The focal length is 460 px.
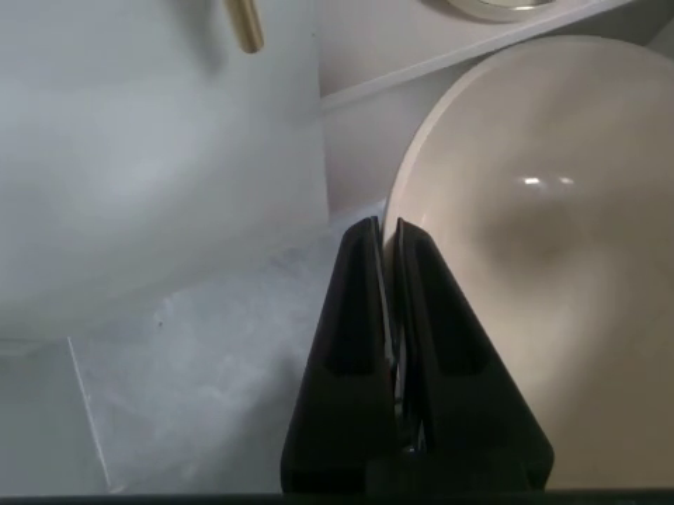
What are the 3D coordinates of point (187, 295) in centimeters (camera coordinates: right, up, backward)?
(-23.4, -6.7, -72.7)

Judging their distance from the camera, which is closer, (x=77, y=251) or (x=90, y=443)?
(x=77, y=251)

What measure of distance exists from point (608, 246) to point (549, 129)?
5.4 centimetres

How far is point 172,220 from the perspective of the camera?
1.308ft

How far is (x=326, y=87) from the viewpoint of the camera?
0.371 m

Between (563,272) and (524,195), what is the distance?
0.116 ft

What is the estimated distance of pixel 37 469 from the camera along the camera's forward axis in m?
0.565

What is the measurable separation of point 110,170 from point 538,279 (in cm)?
25.7

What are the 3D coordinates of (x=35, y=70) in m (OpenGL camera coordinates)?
(-0.128, 0.078, -0.200)

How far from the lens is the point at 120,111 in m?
0.245

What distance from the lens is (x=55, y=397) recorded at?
0.636 meters

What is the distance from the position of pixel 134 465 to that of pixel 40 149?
0.593 meters

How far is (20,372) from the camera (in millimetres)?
588

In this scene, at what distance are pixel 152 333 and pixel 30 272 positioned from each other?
13.82 inches

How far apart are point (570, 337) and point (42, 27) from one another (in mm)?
241

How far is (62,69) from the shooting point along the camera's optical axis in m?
0.204

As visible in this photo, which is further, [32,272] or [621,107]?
[32,272]

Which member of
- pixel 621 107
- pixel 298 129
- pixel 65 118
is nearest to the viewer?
pixel 621 107

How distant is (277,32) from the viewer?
0.787 feet

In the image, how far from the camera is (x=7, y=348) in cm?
54.2

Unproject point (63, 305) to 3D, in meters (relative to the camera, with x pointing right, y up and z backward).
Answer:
(-0.286, -0.055, -0.487)

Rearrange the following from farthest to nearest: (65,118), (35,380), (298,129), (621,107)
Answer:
1. (35,380)
2. (298,129)
3. (65,118)
4. (621,107)

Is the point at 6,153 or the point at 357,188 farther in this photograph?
the point at 357,188
